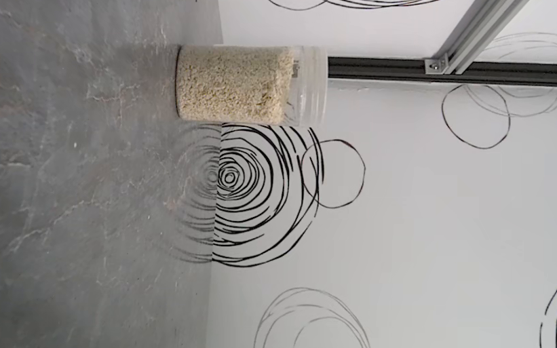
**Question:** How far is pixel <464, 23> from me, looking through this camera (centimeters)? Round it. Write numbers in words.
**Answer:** seventy-nine centimetres

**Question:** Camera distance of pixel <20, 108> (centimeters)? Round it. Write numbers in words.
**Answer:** thirteen centimetres

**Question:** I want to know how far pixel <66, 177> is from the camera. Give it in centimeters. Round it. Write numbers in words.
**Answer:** sixteen centimetres

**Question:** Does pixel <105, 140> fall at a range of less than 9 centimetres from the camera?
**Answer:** nope

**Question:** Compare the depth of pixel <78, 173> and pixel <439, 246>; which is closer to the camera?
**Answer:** pixel <78, 173>

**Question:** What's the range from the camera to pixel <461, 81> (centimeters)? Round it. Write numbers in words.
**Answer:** ninety-one centimetres

